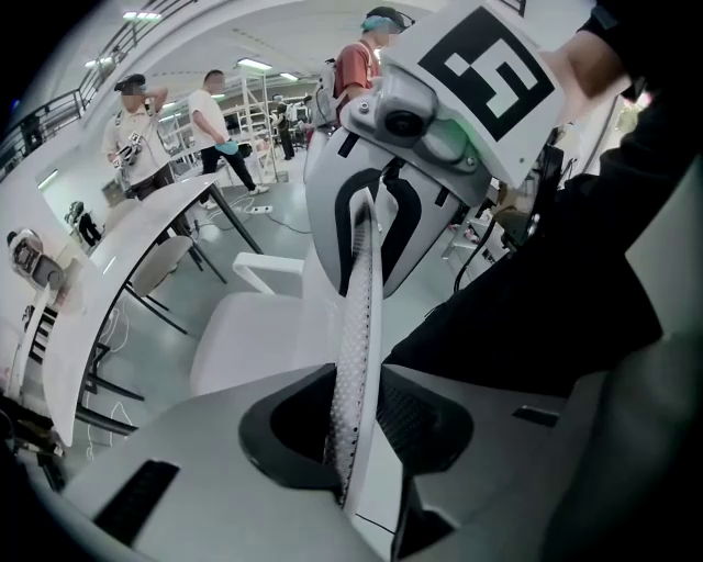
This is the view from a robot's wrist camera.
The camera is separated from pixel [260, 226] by 57.2 inches.
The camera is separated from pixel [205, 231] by 55.8 inches.
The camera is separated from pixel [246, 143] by 72.5 inches.
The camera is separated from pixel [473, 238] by 60.9 inches.
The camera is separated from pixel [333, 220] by 4.8 inches.
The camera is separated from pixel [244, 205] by 66.3 inches.
